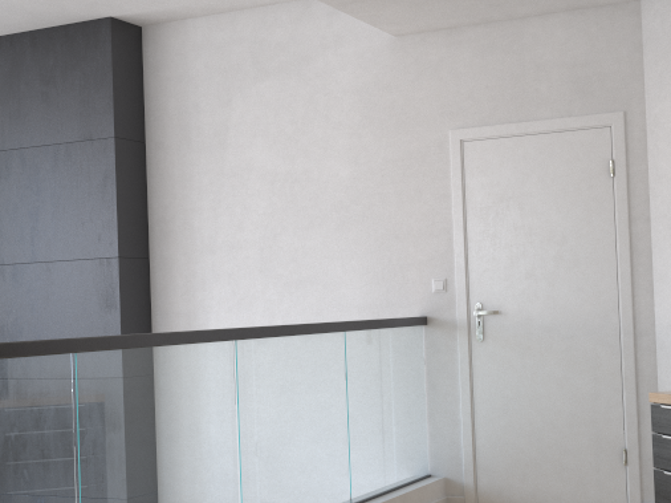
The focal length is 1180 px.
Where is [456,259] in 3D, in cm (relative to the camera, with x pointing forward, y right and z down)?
(652, 67, 4)

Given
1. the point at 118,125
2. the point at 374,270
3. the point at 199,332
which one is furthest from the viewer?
the point at 118,125

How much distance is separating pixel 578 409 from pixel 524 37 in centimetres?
202

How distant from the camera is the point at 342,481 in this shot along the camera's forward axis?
5612 mm

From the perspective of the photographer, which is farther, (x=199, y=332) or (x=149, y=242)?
(x=149, y=242)

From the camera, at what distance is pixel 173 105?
7.42 m

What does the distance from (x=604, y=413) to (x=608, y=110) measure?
5.21 ft

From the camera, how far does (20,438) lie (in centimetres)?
366

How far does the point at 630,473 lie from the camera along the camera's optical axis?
6.06 metres

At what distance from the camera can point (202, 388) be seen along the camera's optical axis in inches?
180

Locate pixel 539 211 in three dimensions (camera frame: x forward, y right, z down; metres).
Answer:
(6.33, 1.10, -0.21)

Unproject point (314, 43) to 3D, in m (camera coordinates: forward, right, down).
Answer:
(6.97, -0.12, -1.23)

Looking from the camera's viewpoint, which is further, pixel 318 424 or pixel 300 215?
pixel 300 215

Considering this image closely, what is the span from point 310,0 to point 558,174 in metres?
1.86

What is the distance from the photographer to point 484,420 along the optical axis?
6.43 meters

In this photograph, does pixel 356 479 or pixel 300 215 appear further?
pixel 300 215

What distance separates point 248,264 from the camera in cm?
714

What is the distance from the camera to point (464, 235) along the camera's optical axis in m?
6.52

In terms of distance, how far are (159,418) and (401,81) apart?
305 centimetres

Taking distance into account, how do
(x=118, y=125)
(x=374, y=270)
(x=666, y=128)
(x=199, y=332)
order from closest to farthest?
(x=199, y=332)
(x=666, y=128)
(x=374, y=270)
(x=118, y=125)

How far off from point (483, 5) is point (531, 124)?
0.69 m

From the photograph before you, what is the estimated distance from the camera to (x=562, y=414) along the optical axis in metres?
6.24

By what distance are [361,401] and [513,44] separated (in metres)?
2.13
